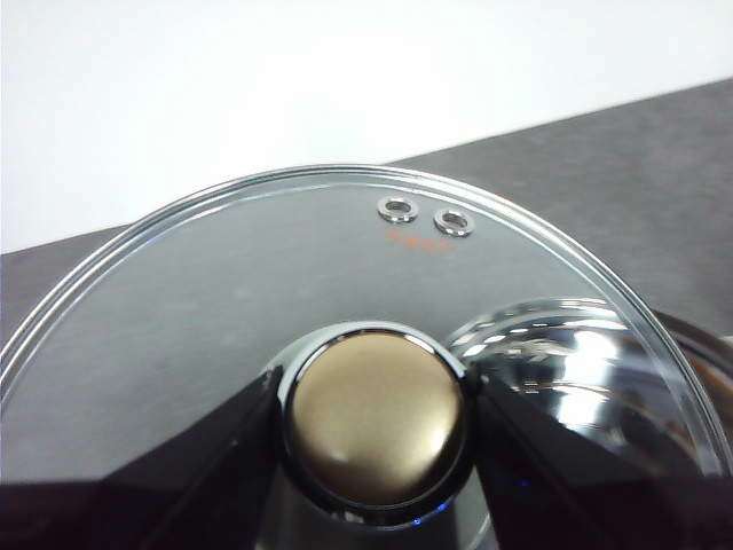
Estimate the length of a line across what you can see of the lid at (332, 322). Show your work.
Real size ≈ 20.3 cm
Edge pixels: (21, 326), (654, 319)
Size in the image = sqrt((654 - 21)^2 + (326 - 319)^2) = 633 px
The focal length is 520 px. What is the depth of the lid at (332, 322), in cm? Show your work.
Depth = focal length * real size / size in the image = 520 * 20.3 / 633 = 16.7 cm
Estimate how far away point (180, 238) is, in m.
0.18
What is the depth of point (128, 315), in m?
0.17
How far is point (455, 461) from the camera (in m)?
0.10
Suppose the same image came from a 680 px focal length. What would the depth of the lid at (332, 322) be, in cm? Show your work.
Depth = focal length * real size / size in the image = 680 * 20.3 / 633 = 21.8 cm
